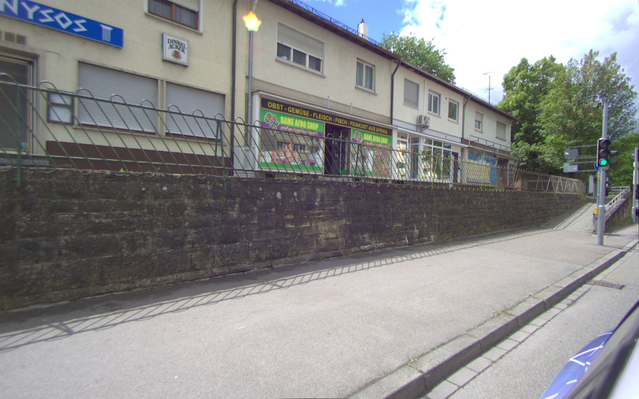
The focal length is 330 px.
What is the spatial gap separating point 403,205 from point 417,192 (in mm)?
786

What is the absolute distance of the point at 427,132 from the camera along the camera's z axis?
18.4 meters

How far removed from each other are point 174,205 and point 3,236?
1.73 meters

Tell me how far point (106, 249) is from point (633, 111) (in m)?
31.4

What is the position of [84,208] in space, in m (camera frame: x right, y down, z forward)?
(-2.70, 0.15, 3.85)

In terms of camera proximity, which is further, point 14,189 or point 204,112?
point 204,112

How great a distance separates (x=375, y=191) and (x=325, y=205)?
5.32 feet

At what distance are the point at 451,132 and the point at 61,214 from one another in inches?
853

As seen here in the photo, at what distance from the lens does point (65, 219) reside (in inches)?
147

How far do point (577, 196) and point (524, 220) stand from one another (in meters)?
11.2

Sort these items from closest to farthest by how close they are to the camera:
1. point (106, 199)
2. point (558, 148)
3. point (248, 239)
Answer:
point (106, 199) → point (248, 239) → point (558, 148)

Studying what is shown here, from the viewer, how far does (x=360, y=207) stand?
7.11m

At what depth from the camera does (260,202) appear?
5446mm

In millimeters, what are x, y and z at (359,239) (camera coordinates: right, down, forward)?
(927, 877, 6922)

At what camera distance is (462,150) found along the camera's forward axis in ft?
74.4

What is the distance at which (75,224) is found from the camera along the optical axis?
148 inches

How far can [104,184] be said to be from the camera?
4023mm

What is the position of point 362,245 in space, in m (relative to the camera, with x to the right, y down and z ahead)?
(1.01, 1.01, 6.99)

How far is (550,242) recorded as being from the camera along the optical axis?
9775mm

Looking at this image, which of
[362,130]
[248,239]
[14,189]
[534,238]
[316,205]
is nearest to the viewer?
[14,189]

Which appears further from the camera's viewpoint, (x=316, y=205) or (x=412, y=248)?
(x=412, y=248)

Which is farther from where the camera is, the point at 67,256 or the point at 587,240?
the point at 587,240

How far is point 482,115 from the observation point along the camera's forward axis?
25.0 meters
